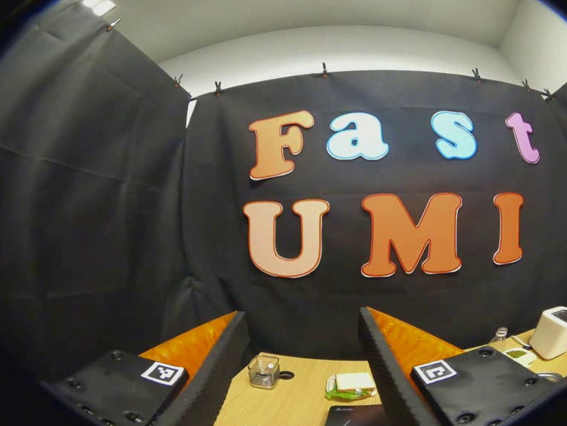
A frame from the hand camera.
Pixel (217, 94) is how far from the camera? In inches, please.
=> around 40.3 inches
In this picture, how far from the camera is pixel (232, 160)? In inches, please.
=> around 38.2 inches
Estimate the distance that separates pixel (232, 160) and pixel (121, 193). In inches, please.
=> around 19.5 inches
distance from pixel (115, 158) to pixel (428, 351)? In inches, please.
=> around 33.2 inches
